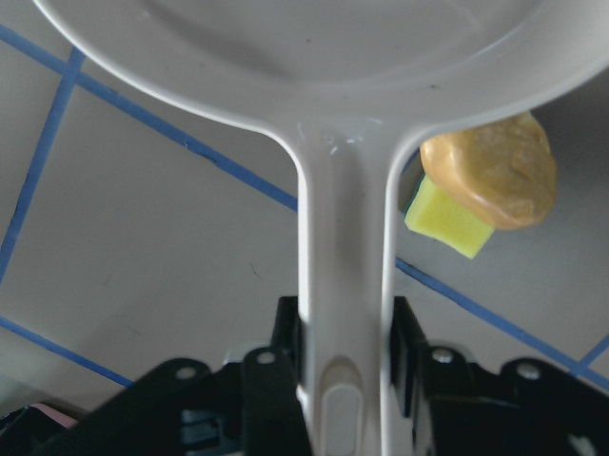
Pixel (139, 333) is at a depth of 36 cm.
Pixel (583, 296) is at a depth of 36 cm.
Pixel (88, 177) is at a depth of 32 cm.
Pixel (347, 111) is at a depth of 15 cm.
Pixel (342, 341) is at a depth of 14 cm.
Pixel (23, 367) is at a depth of 37 cm.
